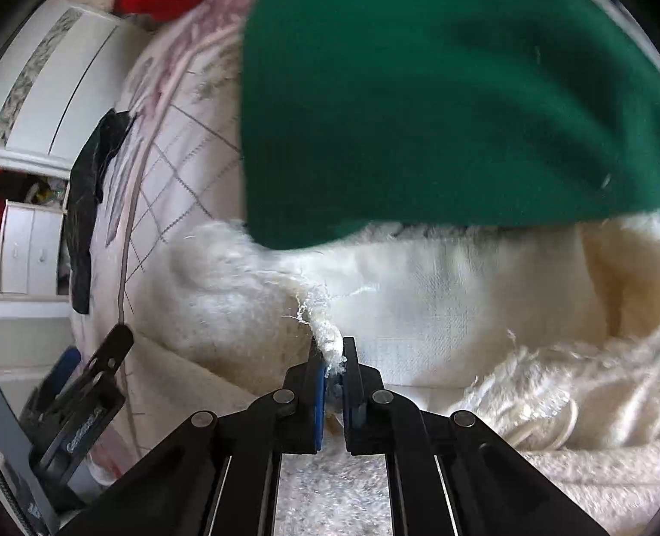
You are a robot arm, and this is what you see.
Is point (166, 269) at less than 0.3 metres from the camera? yep
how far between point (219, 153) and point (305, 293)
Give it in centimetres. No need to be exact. about 10 centimetres
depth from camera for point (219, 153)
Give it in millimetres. about 146 millimetres
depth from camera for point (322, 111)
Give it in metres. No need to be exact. about 0.12 metres
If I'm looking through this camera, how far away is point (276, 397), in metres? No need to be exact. about 0.08 metres
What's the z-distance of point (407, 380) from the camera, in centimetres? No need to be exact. about 11 centimetres
